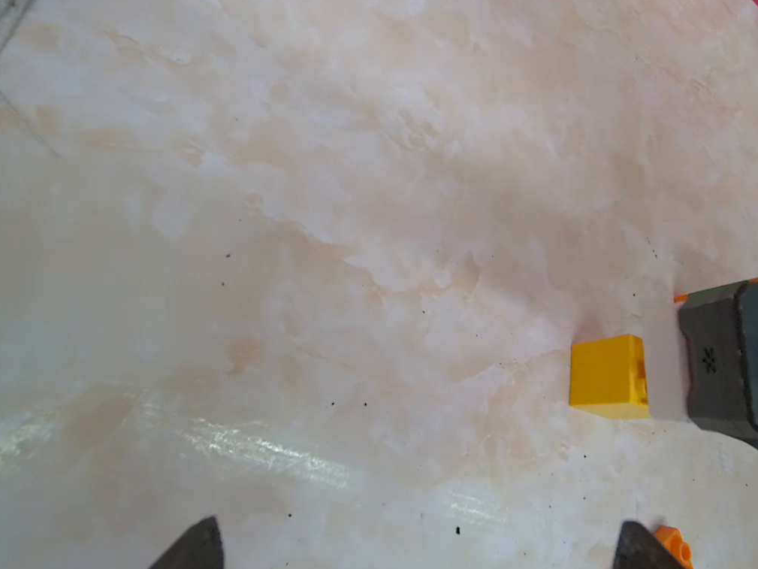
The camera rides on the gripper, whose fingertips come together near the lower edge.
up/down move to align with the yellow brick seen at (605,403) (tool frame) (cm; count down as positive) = 8.6
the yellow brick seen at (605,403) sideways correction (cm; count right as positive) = 9.3
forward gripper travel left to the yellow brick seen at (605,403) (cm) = 13.1
